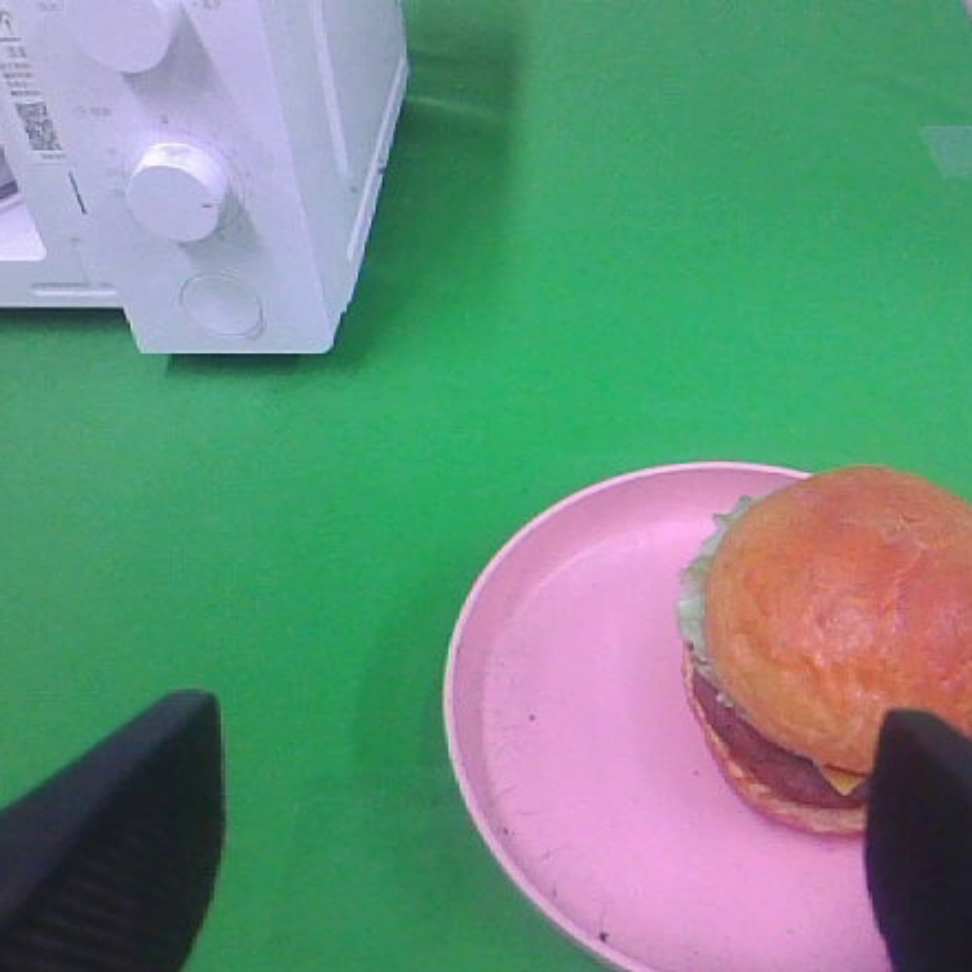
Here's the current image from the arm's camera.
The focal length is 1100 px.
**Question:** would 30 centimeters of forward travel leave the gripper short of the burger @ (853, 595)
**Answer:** No.

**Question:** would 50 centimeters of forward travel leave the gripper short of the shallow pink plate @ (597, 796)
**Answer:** No.

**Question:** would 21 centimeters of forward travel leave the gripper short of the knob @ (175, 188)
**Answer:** Yes.

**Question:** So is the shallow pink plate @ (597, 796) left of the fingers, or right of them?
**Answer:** Right, I think.

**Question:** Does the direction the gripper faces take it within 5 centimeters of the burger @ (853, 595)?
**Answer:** No.

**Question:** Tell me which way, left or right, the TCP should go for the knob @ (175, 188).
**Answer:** It's left for the knob @ (175, 188).

